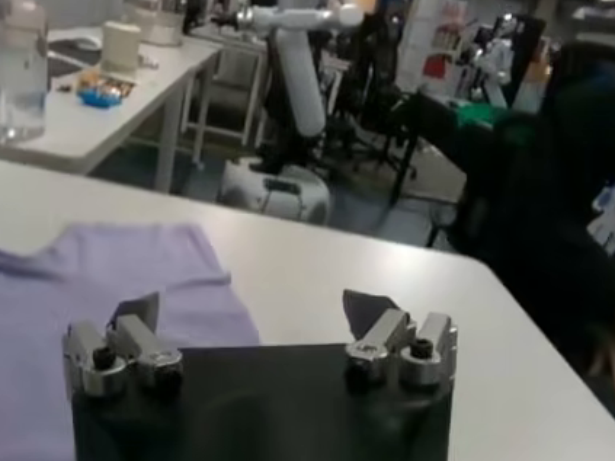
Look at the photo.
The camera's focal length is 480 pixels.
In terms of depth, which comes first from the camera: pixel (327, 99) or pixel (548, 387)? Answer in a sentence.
Pretty sure it's pixel (548, 387).
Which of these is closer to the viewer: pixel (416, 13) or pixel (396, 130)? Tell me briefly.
Pixel (396, 130).
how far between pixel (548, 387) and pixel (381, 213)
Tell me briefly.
Somewhere around 2.78 meters.
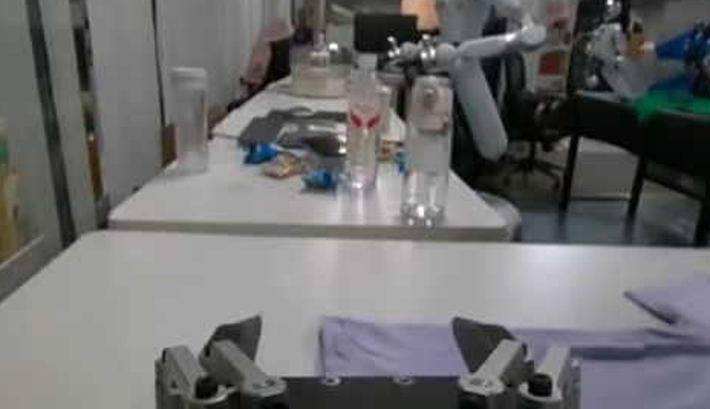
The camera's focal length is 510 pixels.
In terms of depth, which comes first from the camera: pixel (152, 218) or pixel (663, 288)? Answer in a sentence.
Pretty sure it's pixel (663, 288).
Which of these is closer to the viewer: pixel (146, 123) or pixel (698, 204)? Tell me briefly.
Pixel (146, 123).
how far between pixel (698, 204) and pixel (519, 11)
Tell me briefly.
Somewhere around 2.39 meters.
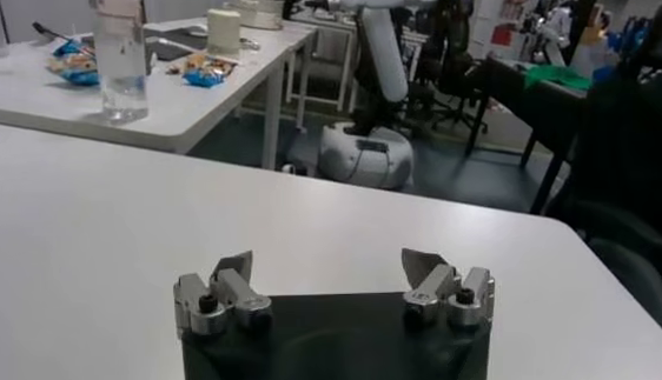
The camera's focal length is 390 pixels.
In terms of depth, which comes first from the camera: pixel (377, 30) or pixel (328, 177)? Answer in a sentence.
Pretty sure it's pixel (377, 30).
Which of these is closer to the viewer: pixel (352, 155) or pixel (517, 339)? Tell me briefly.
Pixel (517, 339).
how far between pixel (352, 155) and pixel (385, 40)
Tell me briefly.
Somewhere around 0.62 meters.
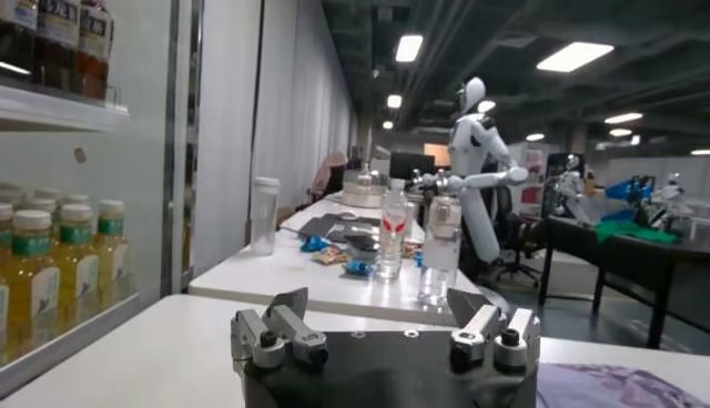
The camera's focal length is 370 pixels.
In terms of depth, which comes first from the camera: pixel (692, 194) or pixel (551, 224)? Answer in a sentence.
Pretty sure it's pixel (551, 224).
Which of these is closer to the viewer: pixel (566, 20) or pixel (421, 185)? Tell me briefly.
Pixel (421, 185).
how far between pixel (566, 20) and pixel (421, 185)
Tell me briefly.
Somewhere around 4.08 meters.
